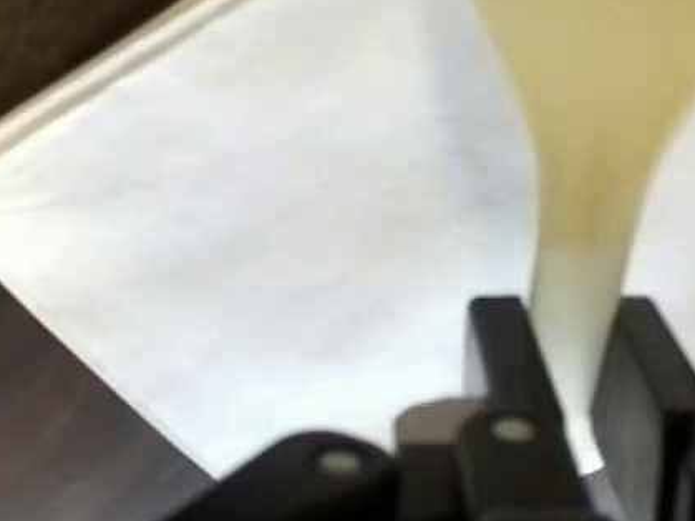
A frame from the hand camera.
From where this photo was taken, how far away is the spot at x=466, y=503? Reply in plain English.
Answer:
In camera coordinates, the spot at x=466, y=503 has a depth of 11.7 centimeters.
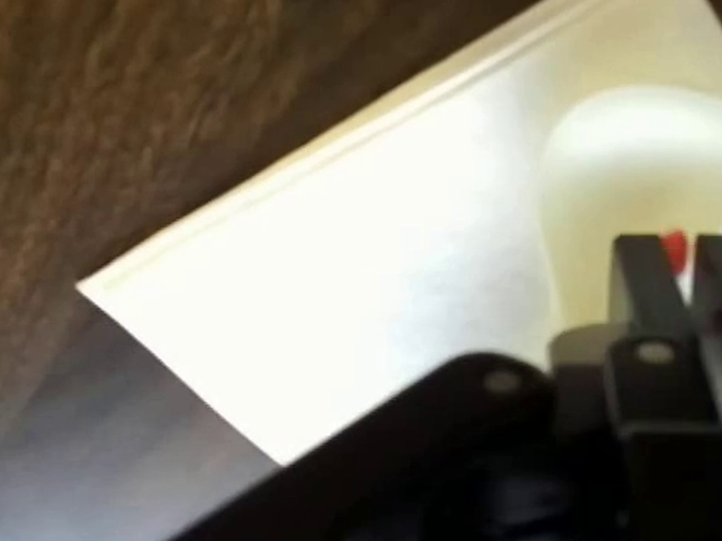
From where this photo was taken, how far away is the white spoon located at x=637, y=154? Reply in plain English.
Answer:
In camera coordinates, the white spoon located at x=637, y=154 has a depth of 17.8 centimeters.
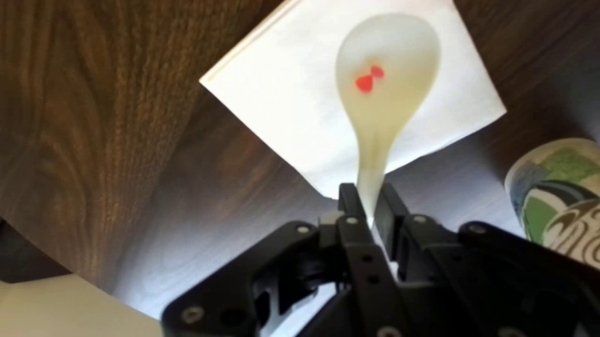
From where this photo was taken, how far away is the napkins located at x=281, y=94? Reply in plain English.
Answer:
In camera coordinates, the napkins located at x=281, y=94 has a depth of 19.5 centimeters.
